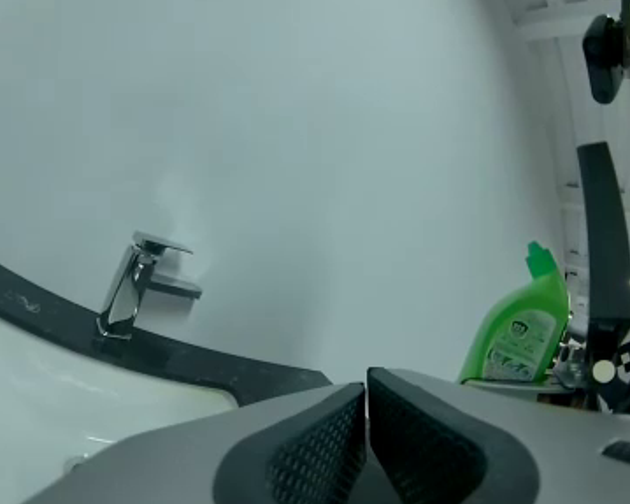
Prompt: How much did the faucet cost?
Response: The photo doesn't show a price for the faucet, so I can't tell.

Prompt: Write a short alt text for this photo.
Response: A gripper reaches toward a white wall, with a sink and chrome faucet on the left and a green bottle on the right.

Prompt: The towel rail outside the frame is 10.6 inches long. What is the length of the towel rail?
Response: The towel rail is given as 10.6 inches long.

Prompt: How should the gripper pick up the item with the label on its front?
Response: Grip its body gently, keeping it upright.

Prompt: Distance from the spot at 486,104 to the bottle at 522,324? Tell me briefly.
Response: Estimated: 1.069 metres.

